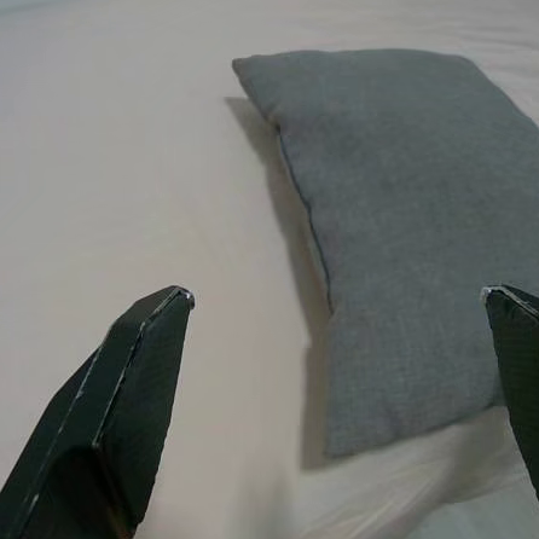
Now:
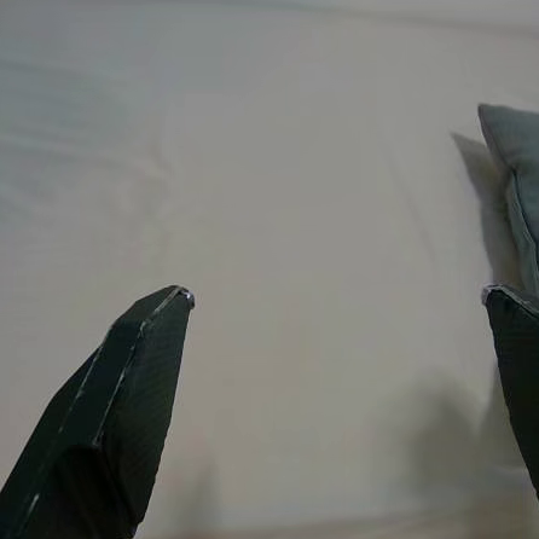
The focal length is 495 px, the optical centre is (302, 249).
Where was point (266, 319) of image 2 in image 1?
[34, 405]
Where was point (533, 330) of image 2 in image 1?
on the gripper
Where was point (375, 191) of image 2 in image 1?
[145, 196]
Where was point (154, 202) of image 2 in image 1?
out of view
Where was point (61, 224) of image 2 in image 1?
out of view
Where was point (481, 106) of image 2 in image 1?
[235, 63]
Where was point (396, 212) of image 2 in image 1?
[173, 212]
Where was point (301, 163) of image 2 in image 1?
[55, 193]
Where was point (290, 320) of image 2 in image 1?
hidden
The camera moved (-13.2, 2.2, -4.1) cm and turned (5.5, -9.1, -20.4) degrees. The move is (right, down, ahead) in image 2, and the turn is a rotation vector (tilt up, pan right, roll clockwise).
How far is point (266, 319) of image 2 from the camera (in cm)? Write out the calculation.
Same point in image 1: (34, 405)
Lens distortion: small
Without the rotation = (34, 405) rotated by (-5.5, 9.1, 20.4) degrees = (79, 358)
Shift in x = 79 - 266 = -187 px
Pixels from centre = 79 - 302 = -223 px
Depth = (focal length * move right - pixels from centre * move ahead) / shift = (495 * (-13.2) - (-223) * (-4.1)) / (-187) = (-6534 - 914.3) / (-187) = -7448.3 / (-187) = 39.8 cm
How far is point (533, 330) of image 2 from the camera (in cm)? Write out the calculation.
Same point in image 1: it moves with the camera, so can't triangulate
Depth by eye: about 8.8 cm
